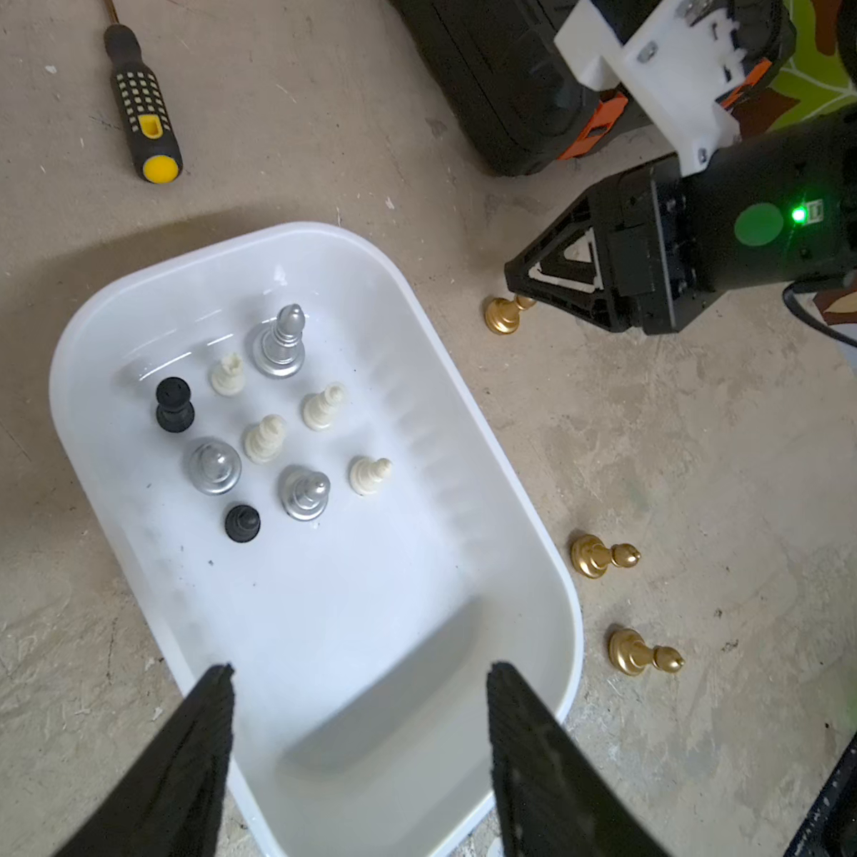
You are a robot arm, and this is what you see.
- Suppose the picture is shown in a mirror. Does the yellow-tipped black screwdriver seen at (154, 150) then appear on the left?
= no
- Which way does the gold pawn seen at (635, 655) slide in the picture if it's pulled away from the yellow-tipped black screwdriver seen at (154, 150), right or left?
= right
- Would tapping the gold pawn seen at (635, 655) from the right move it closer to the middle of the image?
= yes
